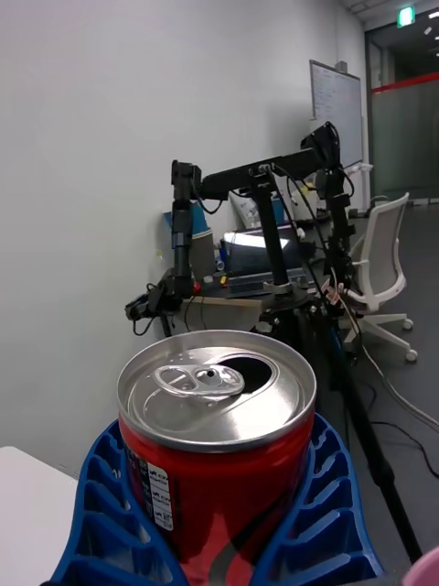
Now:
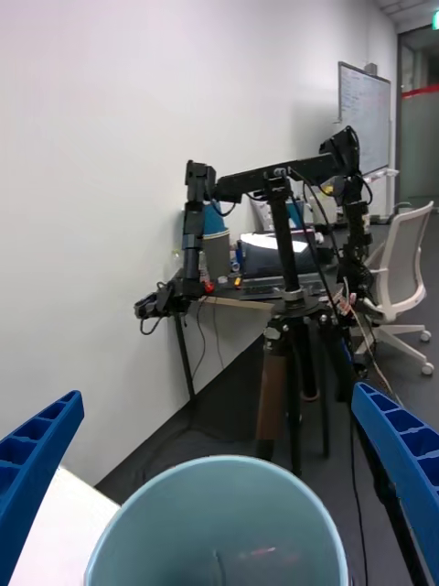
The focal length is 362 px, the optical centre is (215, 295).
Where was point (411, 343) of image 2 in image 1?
[394, 332]
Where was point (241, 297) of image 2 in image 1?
[228, 295]
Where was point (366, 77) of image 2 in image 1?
[337, 74]
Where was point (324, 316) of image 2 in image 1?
[313, 307]
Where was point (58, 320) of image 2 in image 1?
[46, 328]
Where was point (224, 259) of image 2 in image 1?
[209, 259]
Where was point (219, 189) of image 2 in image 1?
[205, 187]
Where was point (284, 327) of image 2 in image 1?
[276, 320]
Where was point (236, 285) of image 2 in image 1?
[222, 283]
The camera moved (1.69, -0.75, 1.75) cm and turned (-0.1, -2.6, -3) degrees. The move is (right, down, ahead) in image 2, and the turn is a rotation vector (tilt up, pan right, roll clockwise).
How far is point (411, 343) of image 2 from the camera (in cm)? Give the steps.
Match in image 1: (394, 332)
Lens distortion: small
With the camera's turn undone = (394, 332) rotated by (0.1, 2.6, 3) degrees = (413, 342)
Shift in x = 413 - 411 = 2 px, too small to triangulate
Estimated depth ~ 236.6 cm
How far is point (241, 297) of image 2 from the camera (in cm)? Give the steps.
Match in image 1: (228, 295)
Lens distortion: small
With the camera's turn undone = (228, 295) rotated by (0.1, 2.6, 3) degrees = (244, 295)
Shift in x = 244 - 241 = 3 px, too small to triangulate
Estimated depth ~ 157.6 cm
